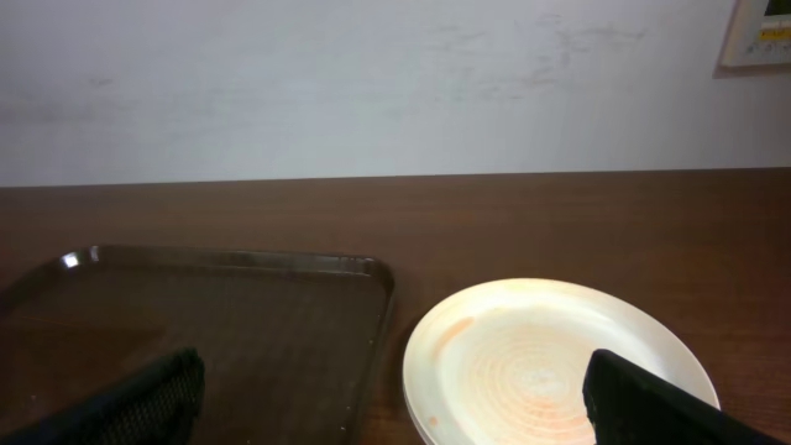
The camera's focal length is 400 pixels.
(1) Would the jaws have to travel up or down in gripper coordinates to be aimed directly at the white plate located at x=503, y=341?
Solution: down
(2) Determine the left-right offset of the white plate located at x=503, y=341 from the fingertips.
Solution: right: 86 mm
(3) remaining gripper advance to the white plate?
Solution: about 173 mm
